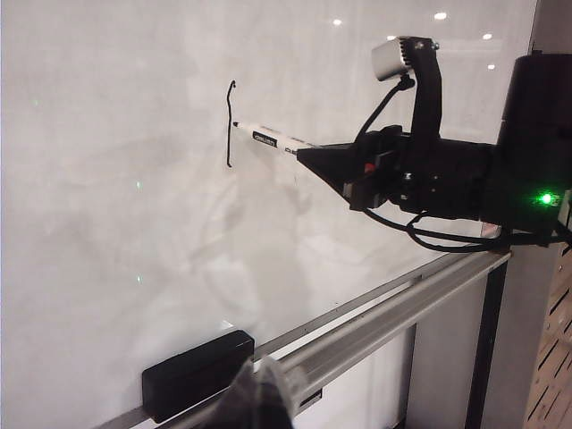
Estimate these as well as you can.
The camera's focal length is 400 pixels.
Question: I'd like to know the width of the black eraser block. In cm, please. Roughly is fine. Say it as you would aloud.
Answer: Six centimetres.

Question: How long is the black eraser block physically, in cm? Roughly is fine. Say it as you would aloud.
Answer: Thirteen centimetres.

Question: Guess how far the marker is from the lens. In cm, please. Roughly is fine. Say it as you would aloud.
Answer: Thirty-seven centimetres.

